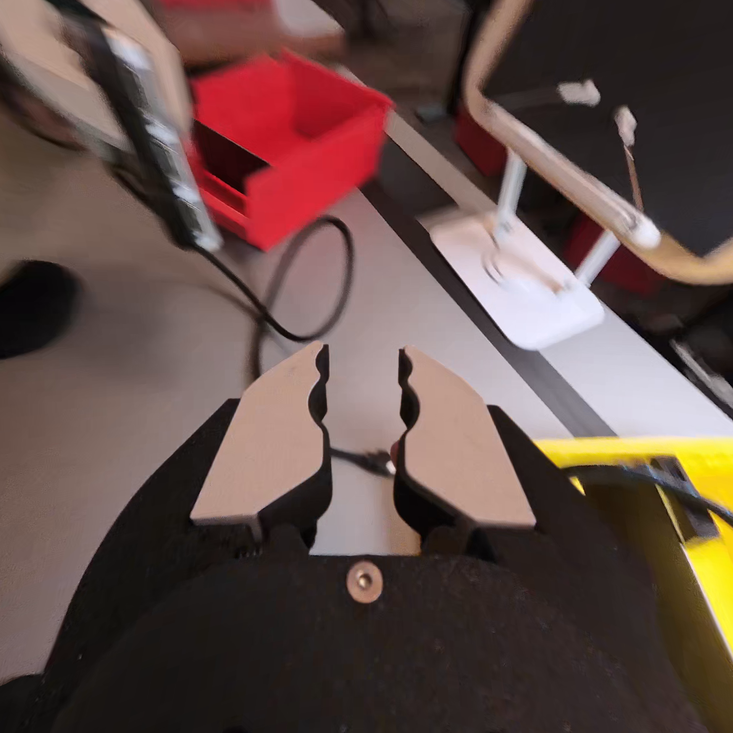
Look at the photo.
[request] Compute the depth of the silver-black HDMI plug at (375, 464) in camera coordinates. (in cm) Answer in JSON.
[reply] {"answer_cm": 29.9}
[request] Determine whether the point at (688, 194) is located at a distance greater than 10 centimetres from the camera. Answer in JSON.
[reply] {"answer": true}
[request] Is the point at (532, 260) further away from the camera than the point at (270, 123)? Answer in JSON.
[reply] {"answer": false}
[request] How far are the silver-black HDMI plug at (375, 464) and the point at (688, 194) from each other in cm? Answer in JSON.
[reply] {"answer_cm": 33.7}
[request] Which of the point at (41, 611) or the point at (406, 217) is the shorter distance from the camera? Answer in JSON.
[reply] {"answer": "point at (41, 611)"}
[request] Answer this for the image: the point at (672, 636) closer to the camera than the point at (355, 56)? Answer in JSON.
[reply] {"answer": true}
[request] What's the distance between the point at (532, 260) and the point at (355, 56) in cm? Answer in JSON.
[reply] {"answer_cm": 316.5}
